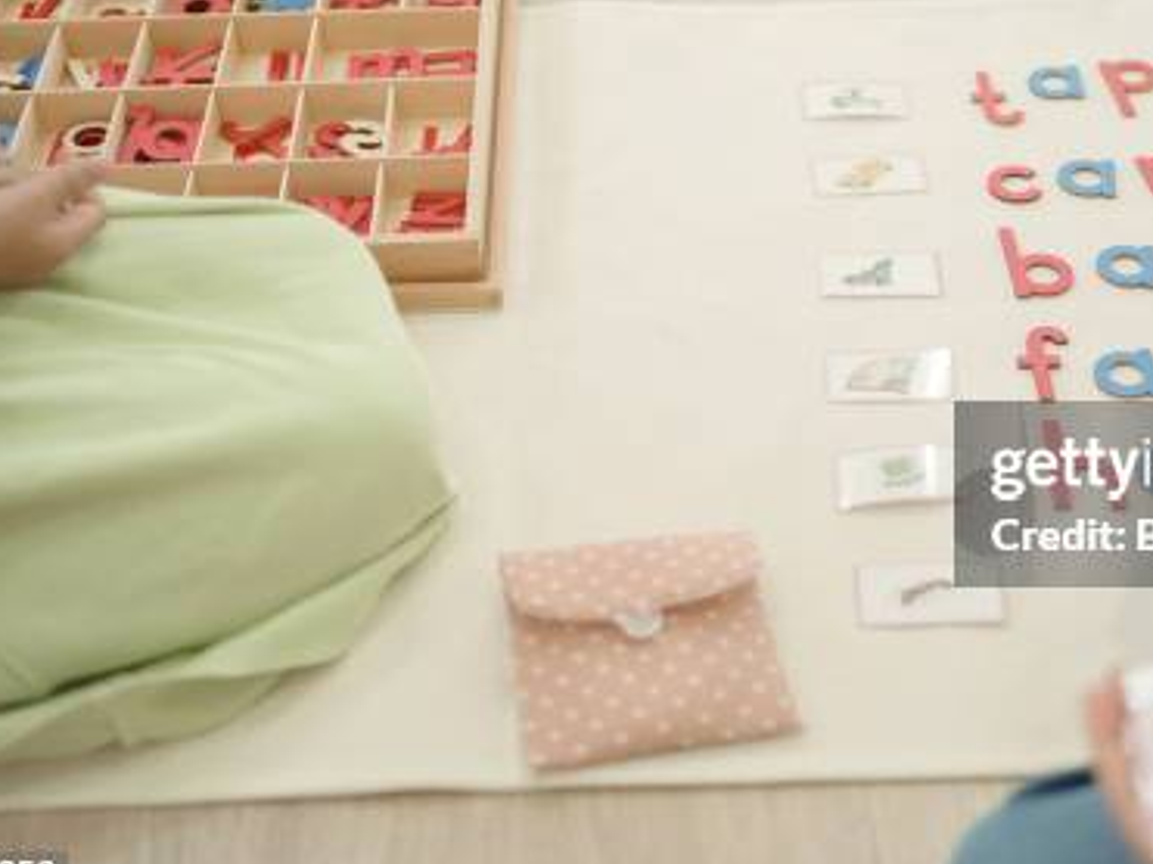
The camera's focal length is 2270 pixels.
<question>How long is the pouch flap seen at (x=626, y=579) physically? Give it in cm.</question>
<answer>Approx. 11.1 centimeters.</answer>
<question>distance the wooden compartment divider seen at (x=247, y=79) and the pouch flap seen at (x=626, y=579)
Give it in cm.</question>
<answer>Approx. 40.9 centimeters.</answer>
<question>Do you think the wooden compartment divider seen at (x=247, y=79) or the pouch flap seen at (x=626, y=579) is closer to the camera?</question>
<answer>The pouch flap.</answer>
